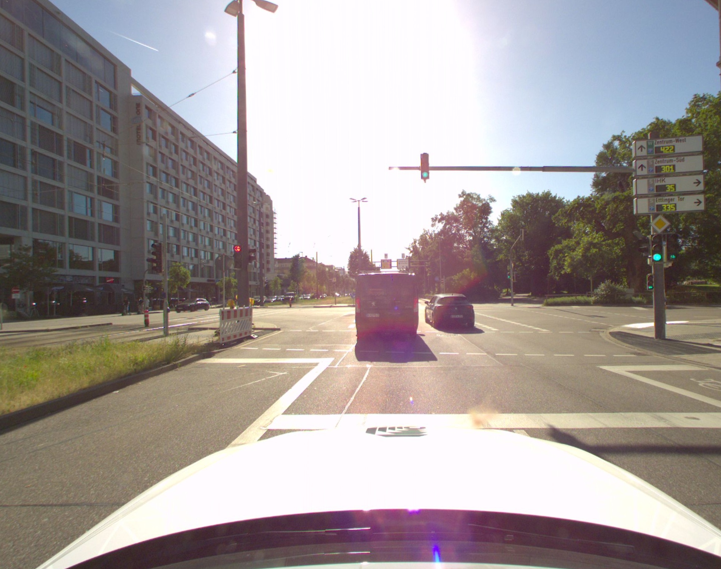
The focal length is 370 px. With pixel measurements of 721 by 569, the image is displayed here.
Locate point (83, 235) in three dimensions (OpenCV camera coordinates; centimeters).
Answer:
(-3385, -595, 4842)

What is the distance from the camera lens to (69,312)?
4061cm

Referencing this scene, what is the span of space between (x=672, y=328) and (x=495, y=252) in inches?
2079

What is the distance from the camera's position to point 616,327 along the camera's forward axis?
1334 cm

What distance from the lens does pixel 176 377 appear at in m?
7.24

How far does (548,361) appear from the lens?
766cm

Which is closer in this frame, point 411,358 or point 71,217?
point 411,358

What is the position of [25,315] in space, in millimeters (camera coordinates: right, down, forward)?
(-30792, 2918, 36851)

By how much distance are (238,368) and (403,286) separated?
17.9 ft

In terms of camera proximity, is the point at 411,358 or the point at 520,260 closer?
the point at 411,358

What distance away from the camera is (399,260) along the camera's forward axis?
6355cm

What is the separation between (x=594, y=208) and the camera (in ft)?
112

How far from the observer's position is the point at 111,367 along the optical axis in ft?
24.2

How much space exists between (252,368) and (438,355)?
4.27 m

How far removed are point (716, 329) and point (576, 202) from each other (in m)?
29.6

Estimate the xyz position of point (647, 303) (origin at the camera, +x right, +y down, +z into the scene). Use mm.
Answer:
(22387, 1473, 26601)

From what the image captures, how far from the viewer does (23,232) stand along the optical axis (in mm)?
41102

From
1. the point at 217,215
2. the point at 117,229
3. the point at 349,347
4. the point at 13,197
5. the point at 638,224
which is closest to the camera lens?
the point at 349,347

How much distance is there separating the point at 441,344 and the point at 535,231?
55.8m

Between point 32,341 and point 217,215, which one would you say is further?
point 217,215

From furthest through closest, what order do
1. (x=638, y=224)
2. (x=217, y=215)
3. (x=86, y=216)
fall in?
(x=217, y=215)
(x=86, y=216)
(x=638, y=224)

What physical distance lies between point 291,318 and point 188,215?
54989mm

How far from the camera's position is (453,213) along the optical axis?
217ft
